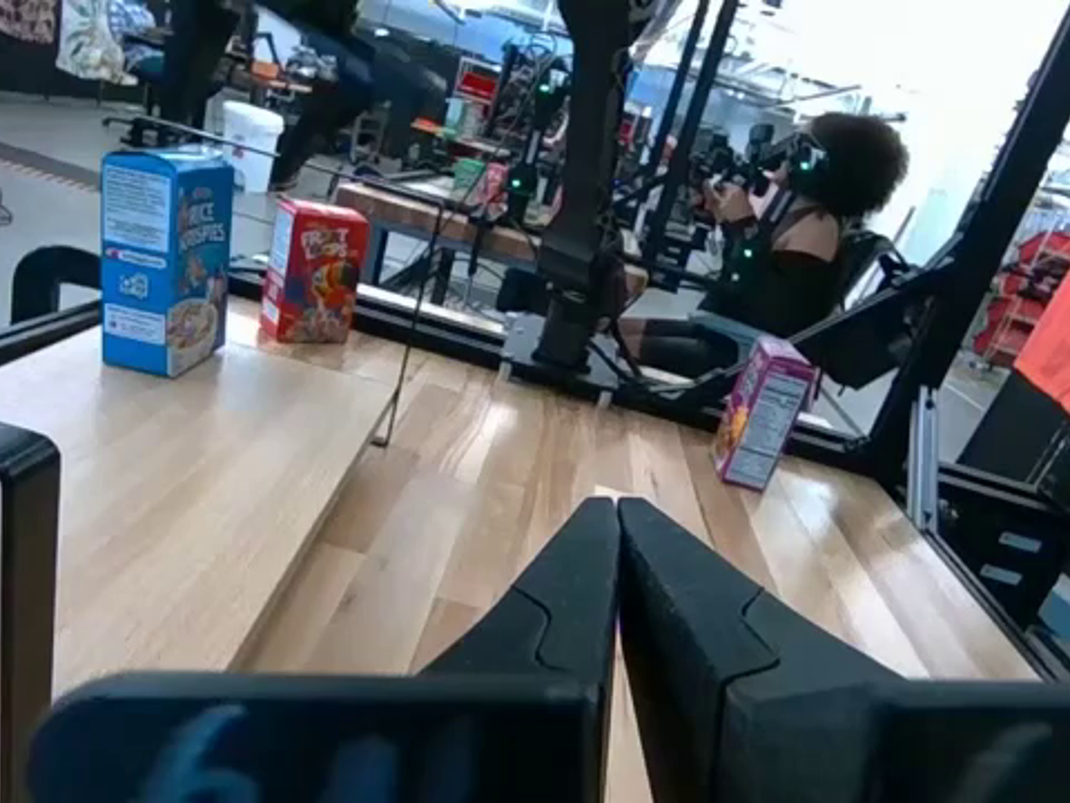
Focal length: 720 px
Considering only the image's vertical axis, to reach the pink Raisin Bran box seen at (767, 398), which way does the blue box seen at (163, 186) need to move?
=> down
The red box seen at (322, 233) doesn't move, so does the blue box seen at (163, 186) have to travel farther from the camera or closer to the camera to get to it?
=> farther
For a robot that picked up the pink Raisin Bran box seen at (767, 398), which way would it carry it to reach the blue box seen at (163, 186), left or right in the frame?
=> left
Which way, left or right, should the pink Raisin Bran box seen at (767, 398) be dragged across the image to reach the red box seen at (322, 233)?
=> left
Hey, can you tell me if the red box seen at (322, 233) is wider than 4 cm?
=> yes
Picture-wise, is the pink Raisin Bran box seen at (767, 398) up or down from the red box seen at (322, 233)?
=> down
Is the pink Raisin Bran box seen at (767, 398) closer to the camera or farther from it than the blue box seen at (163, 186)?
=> farther
